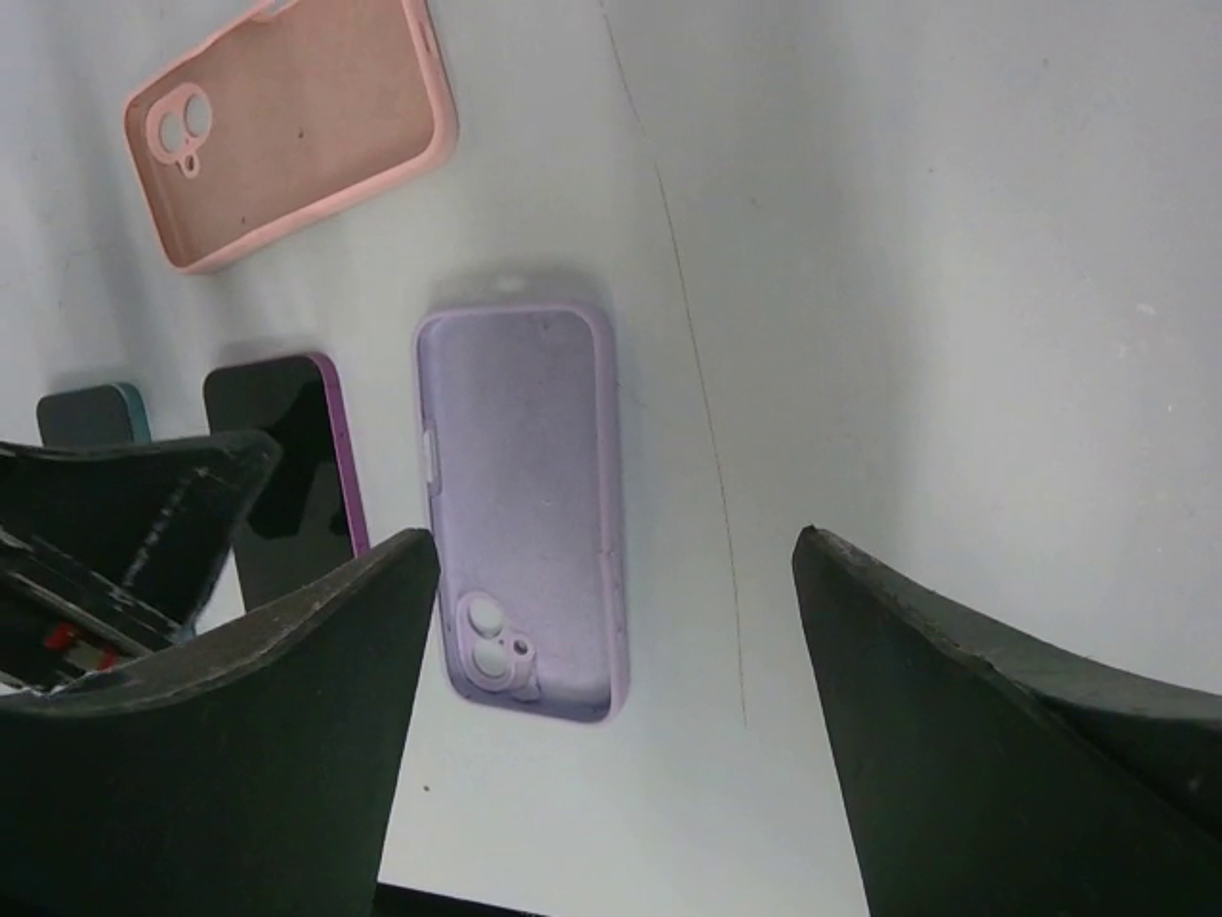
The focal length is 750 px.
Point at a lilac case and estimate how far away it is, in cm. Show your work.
Pixel: (516, 377)
Endpoints: (513, 306), (532, 710)
Size in pixels = sqrt((532 - 513)^2 + (710 - 306)^2) = 404 px
Physical size: about 15.2 cm
Distance = focal length * physical size / size in pixels = 750 * 15.2 / 404 = 28.2 cm
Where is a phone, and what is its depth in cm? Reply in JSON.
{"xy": [302, 530], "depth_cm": 31.6}
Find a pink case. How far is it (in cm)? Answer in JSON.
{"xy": [329, 100], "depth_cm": 27.4}
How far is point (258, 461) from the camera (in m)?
0.261
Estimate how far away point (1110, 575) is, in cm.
20.1
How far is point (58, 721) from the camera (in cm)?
5.4
